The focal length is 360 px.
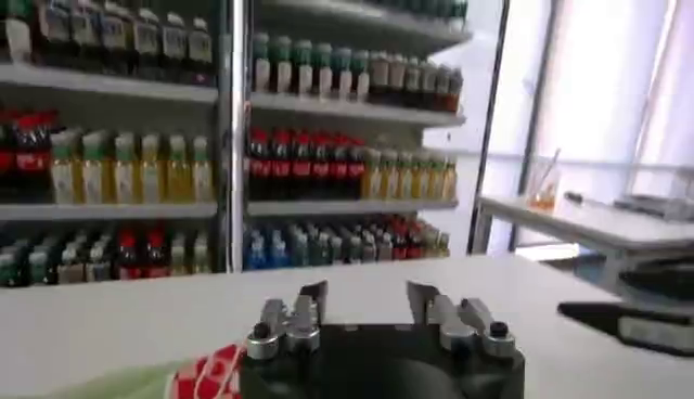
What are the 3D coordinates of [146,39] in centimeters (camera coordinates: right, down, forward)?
(-58.9, -48.2, 104.0)

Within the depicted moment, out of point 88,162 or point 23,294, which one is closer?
point 23,294

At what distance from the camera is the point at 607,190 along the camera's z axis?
306.9cm

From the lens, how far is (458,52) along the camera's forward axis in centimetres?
199.3

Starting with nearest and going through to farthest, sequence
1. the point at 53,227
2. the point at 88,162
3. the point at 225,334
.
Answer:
the point at 225,334, the point at 88,162, the point at 53,227

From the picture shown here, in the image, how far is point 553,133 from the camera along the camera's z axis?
264.5 cm

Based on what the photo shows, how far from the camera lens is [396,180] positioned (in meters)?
1.43

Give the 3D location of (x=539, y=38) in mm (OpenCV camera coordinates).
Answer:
(1304, -1129, 2418)

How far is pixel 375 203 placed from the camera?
4.525ft

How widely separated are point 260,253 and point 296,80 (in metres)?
0.62

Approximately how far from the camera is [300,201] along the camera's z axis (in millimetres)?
1274

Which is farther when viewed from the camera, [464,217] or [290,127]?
[464,217]

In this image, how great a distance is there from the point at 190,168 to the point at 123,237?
0.988 feet

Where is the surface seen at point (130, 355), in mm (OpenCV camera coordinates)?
(-200, 139, 327)

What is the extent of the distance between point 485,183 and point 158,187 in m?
2.09

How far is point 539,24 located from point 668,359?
2.59m

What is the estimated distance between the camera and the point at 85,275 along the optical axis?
3.439 feet

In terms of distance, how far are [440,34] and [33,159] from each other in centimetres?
142.9

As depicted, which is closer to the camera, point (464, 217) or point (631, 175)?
point (464, 217)

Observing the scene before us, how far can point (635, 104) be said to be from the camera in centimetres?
295.7

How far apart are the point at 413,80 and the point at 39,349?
4.463ft

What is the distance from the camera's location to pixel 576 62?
2.59 meters

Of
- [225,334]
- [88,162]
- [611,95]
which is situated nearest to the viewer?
[225,334]
